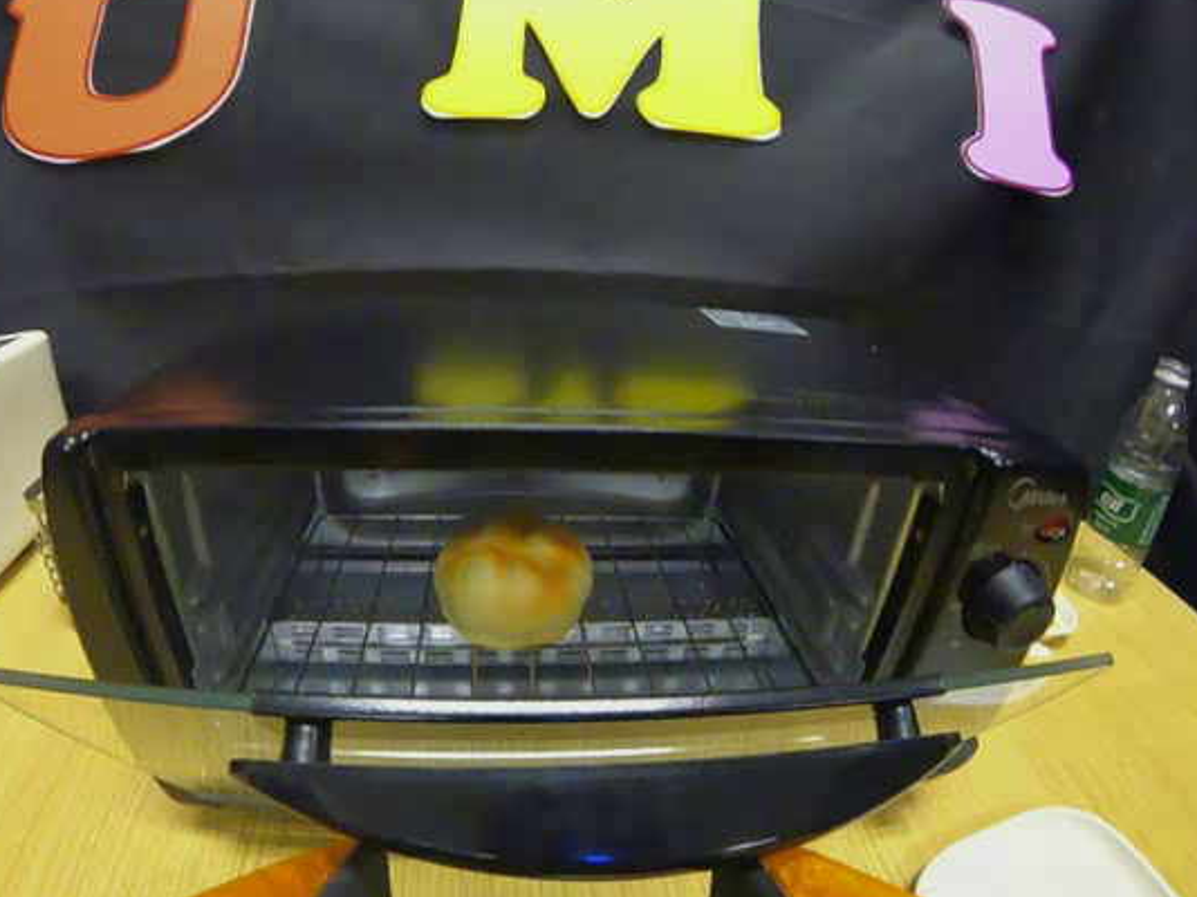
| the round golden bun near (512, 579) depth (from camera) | 26.4 centimeters |
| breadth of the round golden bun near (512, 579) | 6.1 centimeters |
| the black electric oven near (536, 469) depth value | 17.1 centimeters |
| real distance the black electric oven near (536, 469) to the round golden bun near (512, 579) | 10.1 centimeters |
